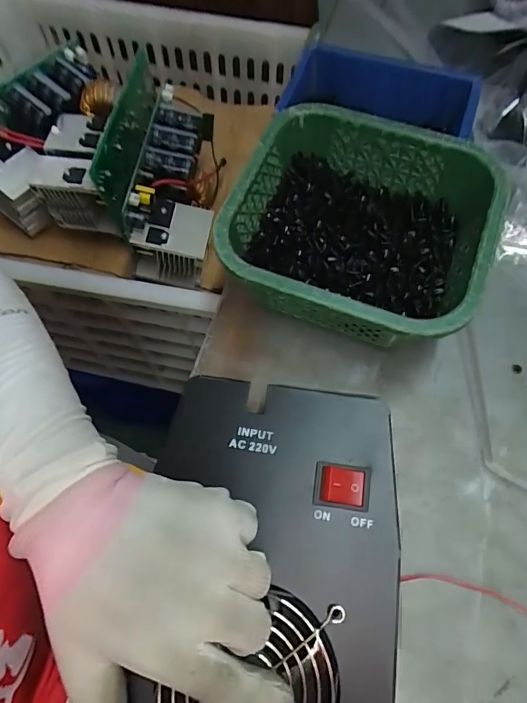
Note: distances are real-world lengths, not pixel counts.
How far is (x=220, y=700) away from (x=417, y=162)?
1.130 feet

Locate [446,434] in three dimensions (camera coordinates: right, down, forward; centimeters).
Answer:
(12.4, 5.6, 30.7)

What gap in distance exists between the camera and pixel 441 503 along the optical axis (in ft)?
0.949

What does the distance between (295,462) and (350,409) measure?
5.2 centimetres

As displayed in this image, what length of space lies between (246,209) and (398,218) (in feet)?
0.399

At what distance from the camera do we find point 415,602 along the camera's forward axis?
26.9 cm

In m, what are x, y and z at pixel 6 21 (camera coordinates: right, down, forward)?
(-0.396, -0.508, 0.700)

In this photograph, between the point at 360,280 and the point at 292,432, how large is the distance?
115mm

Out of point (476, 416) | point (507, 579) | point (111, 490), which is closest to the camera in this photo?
point (111, 490)

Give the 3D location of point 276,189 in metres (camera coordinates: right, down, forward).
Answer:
(0.010, -0.126, 0.351)

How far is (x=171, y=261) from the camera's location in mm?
446

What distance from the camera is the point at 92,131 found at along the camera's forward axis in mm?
436

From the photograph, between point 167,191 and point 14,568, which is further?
point 167,191

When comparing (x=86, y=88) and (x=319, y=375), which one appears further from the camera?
(x=86, y=88)

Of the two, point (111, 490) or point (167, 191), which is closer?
point (111, 490)

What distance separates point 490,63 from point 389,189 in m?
0.163

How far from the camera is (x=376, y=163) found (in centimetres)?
34.5

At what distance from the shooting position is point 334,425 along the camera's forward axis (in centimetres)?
29.1

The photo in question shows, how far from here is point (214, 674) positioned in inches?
7.92

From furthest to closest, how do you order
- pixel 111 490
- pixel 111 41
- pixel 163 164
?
pixel 111 41, pixel 163 164, pixel 111 490

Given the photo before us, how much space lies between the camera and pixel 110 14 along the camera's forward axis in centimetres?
68.1

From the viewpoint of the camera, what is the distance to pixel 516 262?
0.356m

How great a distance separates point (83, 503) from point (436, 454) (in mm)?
219
